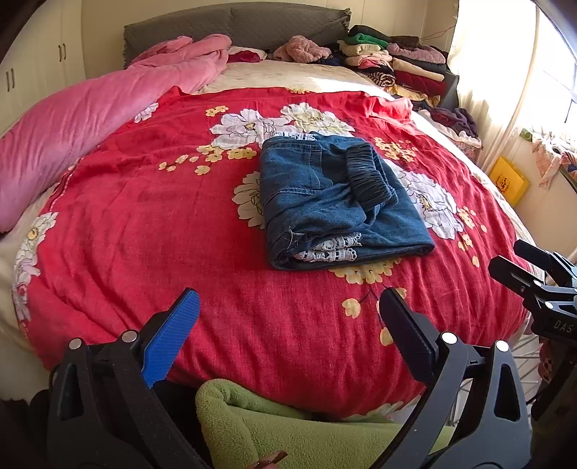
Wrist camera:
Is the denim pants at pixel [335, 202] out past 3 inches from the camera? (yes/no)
yes
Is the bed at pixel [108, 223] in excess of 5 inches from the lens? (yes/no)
yes
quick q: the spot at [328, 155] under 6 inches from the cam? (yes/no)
no
